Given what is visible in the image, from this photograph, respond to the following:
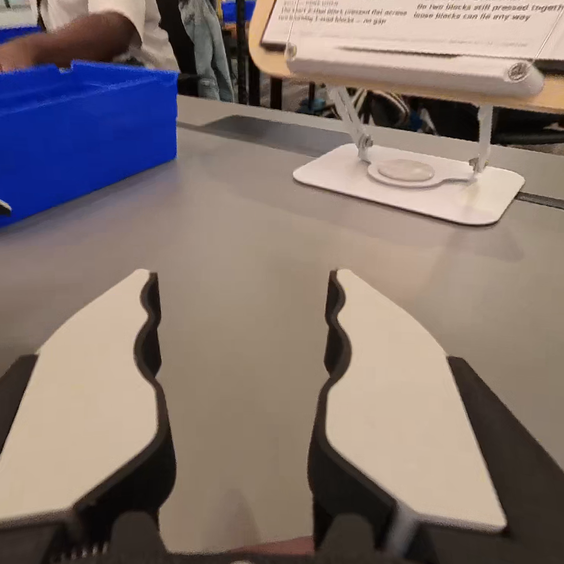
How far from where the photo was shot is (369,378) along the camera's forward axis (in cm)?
8.6

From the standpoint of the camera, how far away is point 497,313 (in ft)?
0.984

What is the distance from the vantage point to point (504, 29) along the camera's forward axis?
33.1cm

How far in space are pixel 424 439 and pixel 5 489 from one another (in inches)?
2.72

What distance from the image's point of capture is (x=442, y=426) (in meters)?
0.076

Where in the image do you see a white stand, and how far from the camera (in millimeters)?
(410, 184), 468 millimeters

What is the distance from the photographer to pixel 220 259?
0.350 m

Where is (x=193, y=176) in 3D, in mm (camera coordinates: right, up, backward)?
(-111, 128, -505)

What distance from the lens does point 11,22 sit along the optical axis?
3924 millimetres

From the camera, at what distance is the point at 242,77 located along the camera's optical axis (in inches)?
48.47

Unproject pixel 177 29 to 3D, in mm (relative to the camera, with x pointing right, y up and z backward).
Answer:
(-348, 821, -1372)

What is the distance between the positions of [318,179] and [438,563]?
46.1 centimetres

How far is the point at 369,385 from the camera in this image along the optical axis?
84 millimetres

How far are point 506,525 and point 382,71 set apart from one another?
0.370 m

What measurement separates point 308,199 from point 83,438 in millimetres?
407
